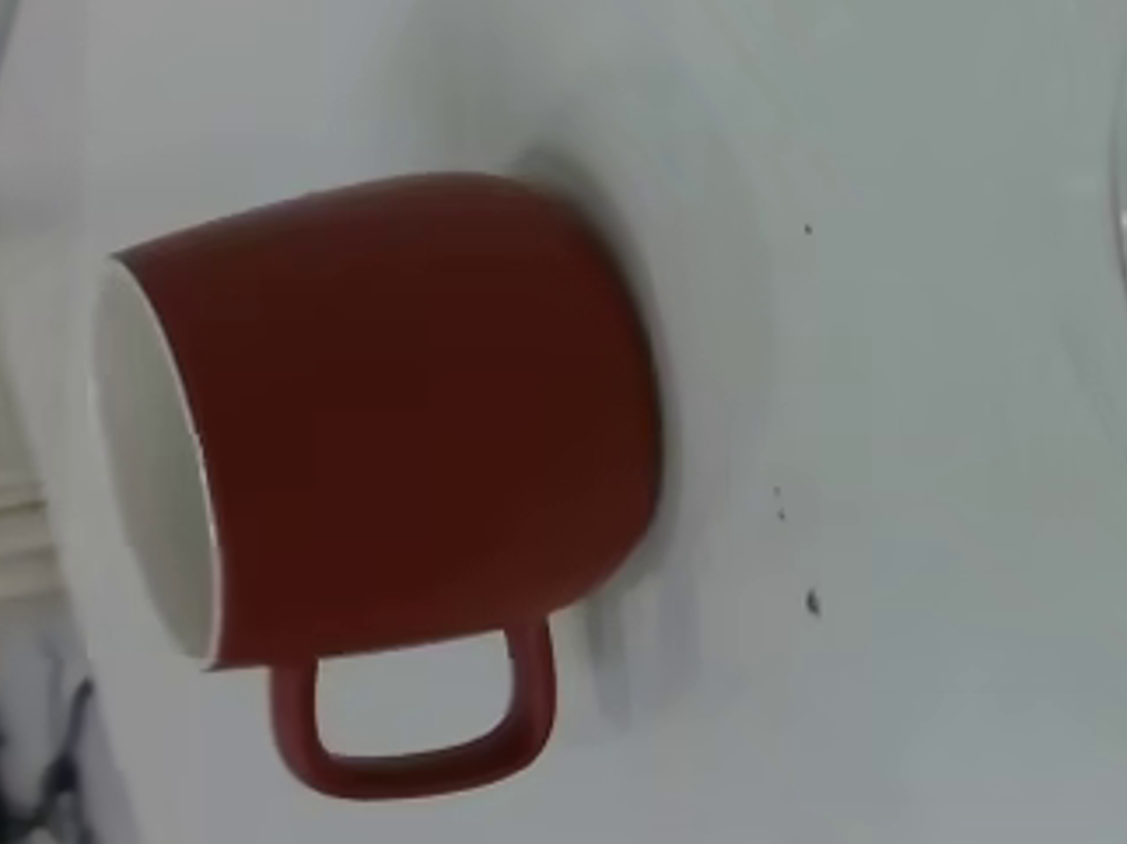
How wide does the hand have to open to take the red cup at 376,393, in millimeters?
107 mm

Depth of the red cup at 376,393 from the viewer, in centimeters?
37.6 cm

